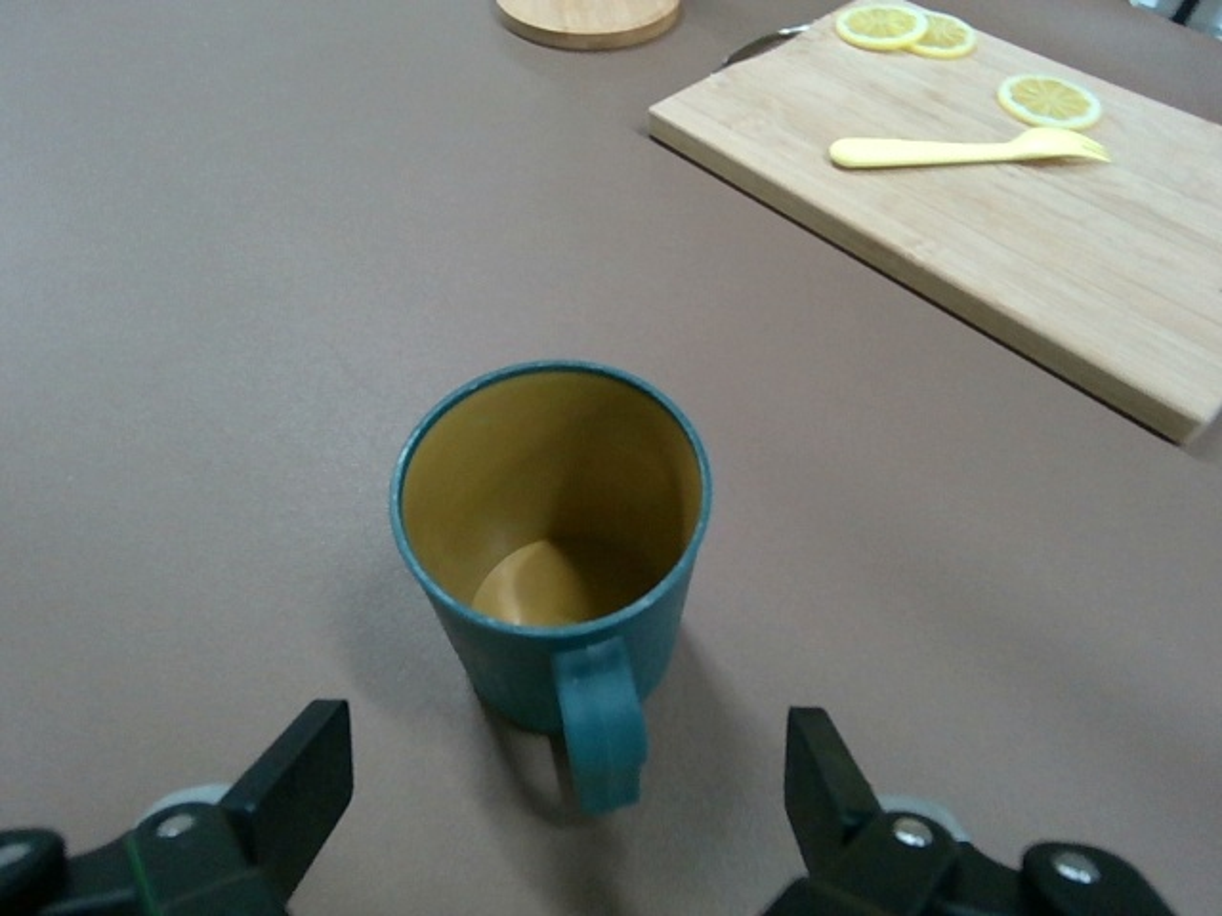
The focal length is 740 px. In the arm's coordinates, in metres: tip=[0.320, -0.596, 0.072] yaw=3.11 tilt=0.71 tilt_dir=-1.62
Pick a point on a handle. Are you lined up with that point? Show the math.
Handle: pixel (600, 705)
Going straight down, the gripper lands at: (571, 749)
Gap right in the image ~ 0.007 m
Gap up in the image ~ 0.008 m
Image right, in the arm's axes = (cos(yaw), sin(yaw)) = (cos(3.11), sin(3.11)) = (-1.000, 0.032)
Image up, in the arm's axes = (-sin(yaw), cos(yaw)) = (-0.032, -1.000)
Move = gap right * image right + gap up * image up = 0.007 * (-1.000, 0.032) + 0.008 * (-0.032, -1.000) = (-0.007, -0.008) m
Target = tip + move = (0.320, -0.596) + (-0.007, -0.008) = (0.313, -0.604) m
Distance to move = sqrt((-0.007)**2 + (-0.008)**2) = 0.011 m
Lined up (within 0.02 m)? 0.011 < 0.02, so yes
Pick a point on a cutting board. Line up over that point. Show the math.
Cutting board: pixel (1079, 262)
Going straight down, the gripper lands at: (571, 749)
Gap right in the image ~ 0.241 m
Gap up in the image ~ 0.246 m
Image right, in the arm's axes = (cos(yaw), sin(yaw)) = (cos(3.11), sin(3.11)) = (-1.000, 0.032)
Image up, in the arm's axes = (-sin(yaw), cos(yaw)) = (-0.032, -1.000)
Move = gap right * image right + gap up * image up = 0.241 * (-1.000, 0.032) + 0.246 * (-0.032, -1.000) = (-0.249, -0.238) m
Target = tip + move = (0.320, -0.596) + (-0.249, -0.238) = (0.071, -0.834) m
Distance to move = sqrt((-0.249)**2 + (-0.238)**2) = 0.344 m
Already lined up (within 0.02 m)? 0.344 >= 0.02, so no
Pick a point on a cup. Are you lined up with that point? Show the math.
Cup: pixel (554, 485)
Going straight down, the gripper lands at: (571, 749)
Gap right in the image ~ -0.010 m
Gap up in the image ~ 0.100 m
Image right, in the arm's axes = (cos(yaw), sin(yaw)) = (cos(3.11), sin(3.11)) = (-1.000, 0.032)
Image up, in the arm's axes = (-sin(yaw), cos(yaw)) = (-0.032, -1.000)
Move = gap right * image right + gap up * image up = -0.010 * (-1.000, 0.032) + 0.100 * (-0.032, -1.000) = (0.007, -0.100) m
Target = tip + move = (0.320, -0.596) + (0.007, -0.100) = (0.327, -0.696) m
Distance to move = sqrt(0.007**2 + (-0.100)**2) = 0.100 m
Lined up (within 0.02 m)? 0.100 >= 0.02, so no
